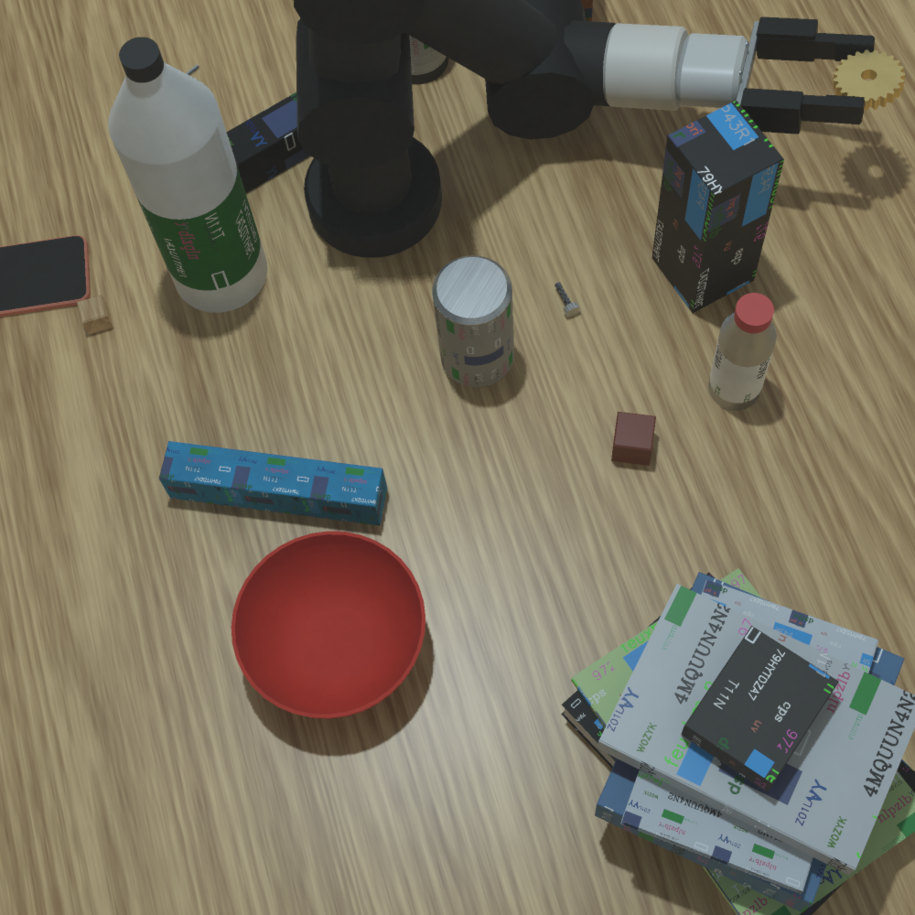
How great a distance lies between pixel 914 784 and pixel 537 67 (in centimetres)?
67.5

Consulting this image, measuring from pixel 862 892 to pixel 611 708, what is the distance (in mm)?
233

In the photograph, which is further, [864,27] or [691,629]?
[864,27]

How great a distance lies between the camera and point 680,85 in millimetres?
1315

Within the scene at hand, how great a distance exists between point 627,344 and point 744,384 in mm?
125

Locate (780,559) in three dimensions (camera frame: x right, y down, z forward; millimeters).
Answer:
(270, 85, 1256)

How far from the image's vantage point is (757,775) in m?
1.039

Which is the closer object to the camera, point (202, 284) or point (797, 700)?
point (797, 700)

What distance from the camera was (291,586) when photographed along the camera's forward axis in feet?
4.094

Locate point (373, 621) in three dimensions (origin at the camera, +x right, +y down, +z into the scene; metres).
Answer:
(-0.069, 0.136, 1.247)

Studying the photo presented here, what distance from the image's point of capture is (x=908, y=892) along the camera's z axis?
1142 millimetres

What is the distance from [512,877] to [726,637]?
253 millimetres

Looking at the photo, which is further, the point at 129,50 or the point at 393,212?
the point at 393,212

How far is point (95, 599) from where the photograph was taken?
1.273 m

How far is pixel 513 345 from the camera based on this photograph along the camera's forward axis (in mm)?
1323

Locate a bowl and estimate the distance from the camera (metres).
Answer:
[328,624], 1.249 metres

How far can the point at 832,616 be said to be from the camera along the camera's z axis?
1.234 m

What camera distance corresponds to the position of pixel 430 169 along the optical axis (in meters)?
1.392

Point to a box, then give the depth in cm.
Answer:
(715, 205), 119.9 cm
